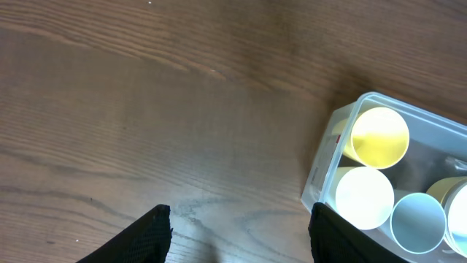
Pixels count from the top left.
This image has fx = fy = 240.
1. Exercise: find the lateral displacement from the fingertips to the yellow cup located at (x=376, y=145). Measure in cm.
The left-right offset of the yellow cup located at (x=376, y=145) with respect to the end effector is 19.5 centimeters to the right.
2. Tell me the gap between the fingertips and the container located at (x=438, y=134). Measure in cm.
The distance from the fingertips to the container located at (x=438, y=134) is 37.6 centimeters.
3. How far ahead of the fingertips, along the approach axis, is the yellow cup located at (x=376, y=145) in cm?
The yellow cup located at (x=376, y=145) lies ahead of the gripper tips, along the gripper axis, by 21.2 centimeters.
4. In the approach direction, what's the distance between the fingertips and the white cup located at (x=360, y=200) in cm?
Projected onto the approach axis, the distance from the fingertips to the white cup located at (x=360, y=200) comes to 15.7 centimeters.
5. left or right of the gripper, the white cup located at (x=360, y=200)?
From the hand's current position, the white cup located at (x=360, y=200) is to the right.
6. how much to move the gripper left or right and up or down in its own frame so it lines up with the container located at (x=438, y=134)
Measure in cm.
To center the container located at (x=438, y=134) on the tool axis, the gripper moves 28.9 centimeters to the right and 7.8 centimeters down.
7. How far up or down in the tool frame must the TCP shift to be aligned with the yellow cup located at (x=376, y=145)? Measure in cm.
For the arm to point straight at the yellow cup located at (x=376, y=145), its up/down shift in the gripper's frame is 8.7 centimeters down.
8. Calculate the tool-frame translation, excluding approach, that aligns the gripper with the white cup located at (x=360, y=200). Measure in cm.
The alignment correction needed for the white cup located at (x=360, y=200) in the gripper's frame is 15.8 centimeters to the right and 13.5 centimeters down.
